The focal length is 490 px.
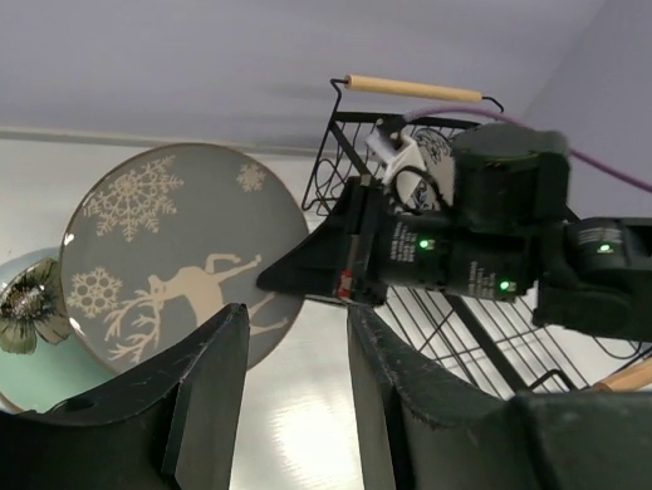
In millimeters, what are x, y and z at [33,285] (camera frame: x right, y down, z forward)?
(-262, 36, 429)

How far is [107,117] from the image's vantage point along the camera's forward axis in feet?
2.218

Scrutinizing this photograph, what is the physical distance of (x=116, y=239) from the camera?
1.285ft

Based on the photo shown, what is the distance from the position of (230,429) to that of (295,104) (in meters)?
0.714

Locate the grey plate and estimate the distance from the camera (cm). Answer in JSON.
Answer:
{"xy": [180, 253], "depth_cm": 40.3}

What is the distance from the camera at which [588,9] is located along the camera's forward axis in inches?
34.04

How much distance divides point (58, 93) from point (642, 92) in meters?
0.884

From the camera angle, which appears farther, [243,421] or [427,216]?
[243,421]

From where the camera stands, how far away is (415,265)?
0.351 m

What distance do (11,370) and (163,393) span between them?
383mm

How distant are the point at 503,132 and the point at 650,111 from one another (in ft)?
2.151

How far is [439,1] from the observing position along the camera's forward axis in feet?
2.439

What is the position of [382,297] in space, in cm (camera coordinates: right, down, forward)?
(4.4, 4.1, 38.9)

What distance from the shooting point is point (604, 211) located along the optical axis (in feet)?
2.860

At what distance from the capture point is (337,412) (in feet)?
1.645

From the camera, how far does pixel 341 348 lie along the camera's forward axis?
561mm

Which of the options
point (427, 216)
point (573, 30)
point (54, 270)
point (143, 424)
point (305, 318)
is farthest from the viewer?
point (573, 30)

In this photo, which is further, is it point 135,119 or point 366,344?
point 135,119
